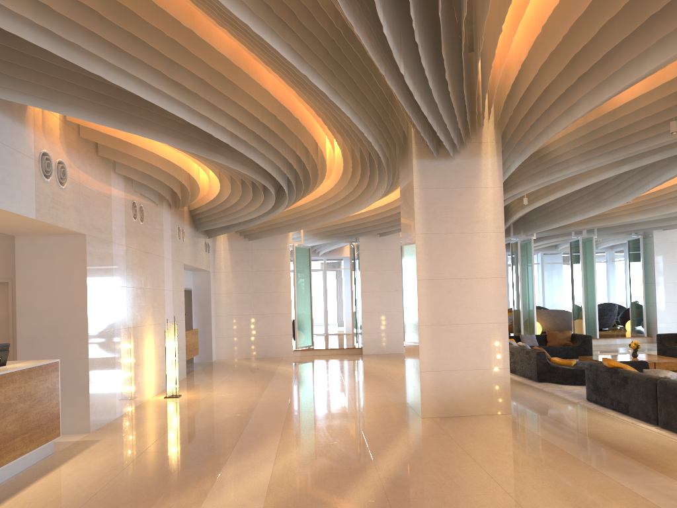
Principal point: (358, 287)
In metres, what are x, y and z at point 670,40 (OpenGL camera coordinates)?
(2.51, 2.00, -4.73)

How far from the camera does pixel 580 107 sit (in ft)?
20.4

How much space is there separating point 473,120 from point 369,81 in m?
2.50

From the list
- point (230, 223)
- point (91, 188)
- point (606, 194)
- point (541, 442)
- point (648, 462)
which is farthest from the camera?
point (230, 223)

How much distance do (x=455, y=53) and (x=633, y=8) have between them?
8.46ft

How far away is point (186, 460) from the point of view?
614 centimetres

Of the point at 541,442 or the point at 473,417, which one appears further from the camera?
the point at 473,417

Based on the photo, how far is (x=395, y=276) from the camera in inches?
694

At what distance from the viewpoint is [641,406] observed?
285 inches

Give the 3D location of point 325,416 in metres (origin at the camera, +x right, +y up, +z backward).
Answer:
(-0.47, -1.81, -8.28)

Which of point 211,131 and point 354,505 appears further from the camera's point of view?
point 211,131

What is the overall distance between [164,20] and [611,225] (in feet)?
48.2

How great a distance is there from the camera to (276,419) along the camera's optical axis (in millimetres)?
8156

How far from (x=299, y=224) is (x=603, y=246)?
48.9 feet

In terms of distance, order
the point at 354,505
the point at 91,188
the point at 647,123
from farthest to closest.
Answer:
the point at 91,188, the point at 647,123, the point at 354,505

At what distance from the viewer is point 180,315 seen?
12.9 metres

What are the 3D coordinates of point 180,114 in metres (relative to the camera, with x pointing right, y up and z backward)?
(-1.78, 1.72, -5.84)

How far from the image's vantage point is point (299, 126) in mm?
7930

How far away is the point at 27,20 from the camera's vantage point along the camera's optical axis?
13.4ft

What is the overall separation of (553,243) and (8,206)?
19.7 meters

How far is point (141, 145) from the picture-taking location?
27.7ft

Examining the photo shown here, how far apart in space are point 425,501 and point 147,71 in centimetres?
434

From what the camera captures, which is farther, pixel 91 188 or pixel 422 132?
pixel 91 188
